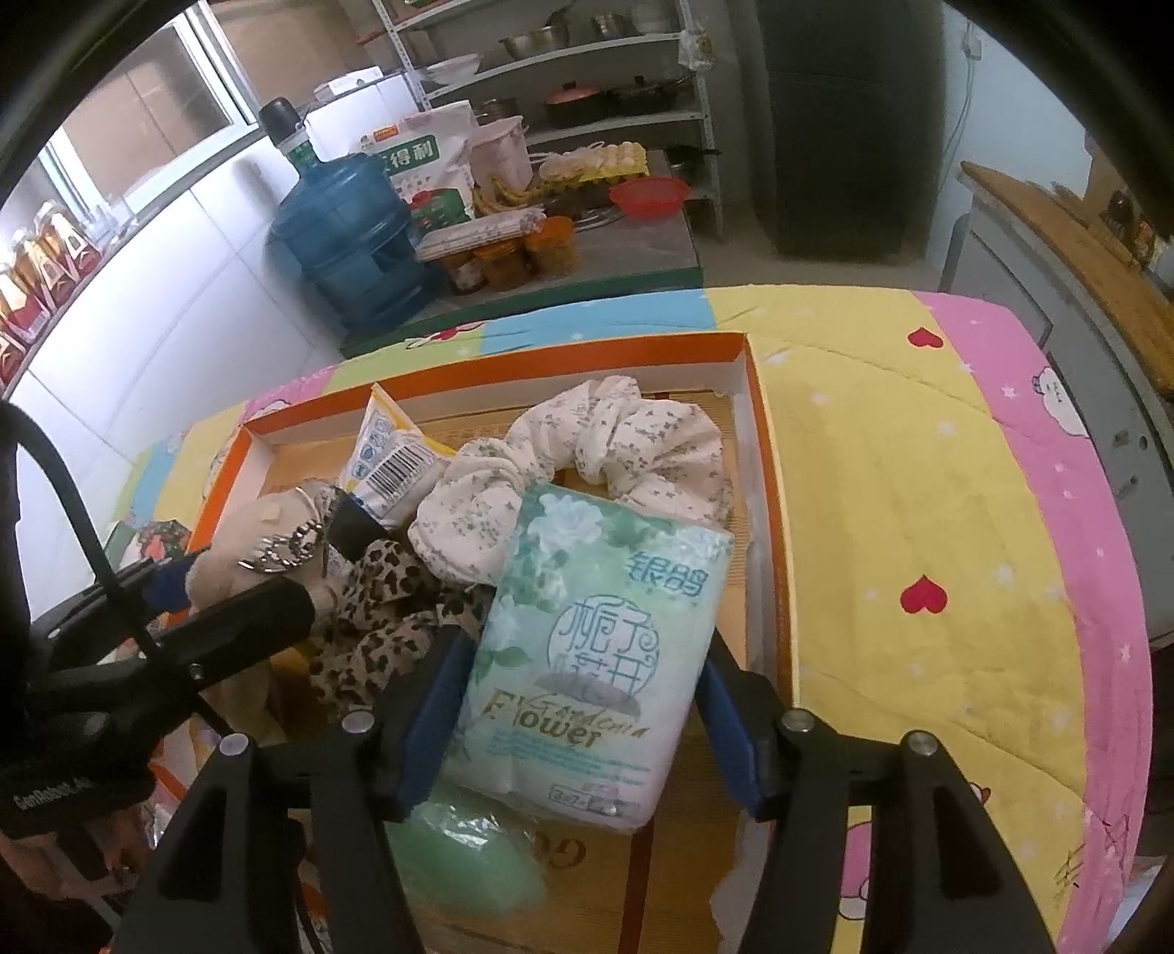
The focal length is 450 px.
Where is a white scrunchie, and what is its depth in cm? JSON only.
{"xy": [658, 452], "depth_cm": 14.1}
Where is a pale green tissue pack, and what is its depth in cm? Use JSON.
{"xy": [588, 660], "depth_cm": 9.5}
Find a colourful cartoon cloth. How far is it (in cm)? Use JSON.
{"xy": [919, 594], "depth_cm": 12.3}
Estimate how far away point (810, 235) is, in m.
1.329
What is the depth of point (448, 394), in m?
0.201
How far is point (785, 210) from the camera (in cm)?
125.9
